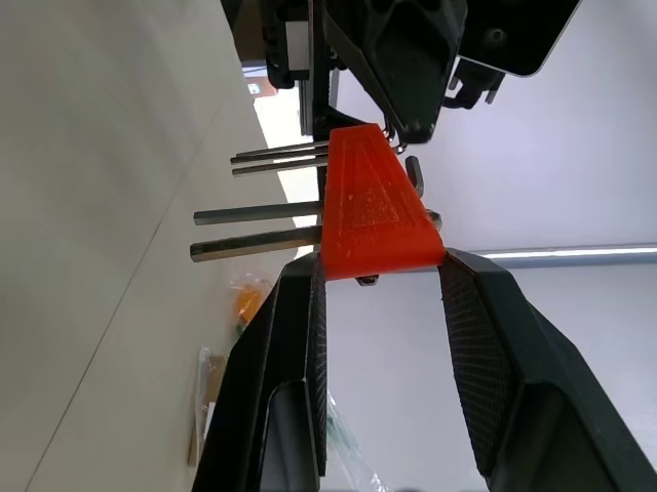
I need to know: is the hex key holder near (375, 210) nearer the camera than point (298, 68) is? yep
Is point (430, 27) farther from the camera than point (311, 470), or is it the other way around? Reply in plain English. The farther one is point (430, 27).
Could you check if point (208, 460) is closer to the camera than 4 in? yep
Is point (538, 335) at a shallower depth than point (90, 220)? yep
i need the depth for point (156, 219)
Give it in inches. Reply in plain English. Roughly 15.5 in from the viewpoint.
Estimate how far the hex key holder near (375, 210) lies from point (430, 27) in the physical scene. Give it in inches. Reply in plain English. Approximately 2.1 in.
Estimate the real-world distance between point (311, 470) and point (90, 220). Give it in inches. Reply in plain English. roughly 12.0 in
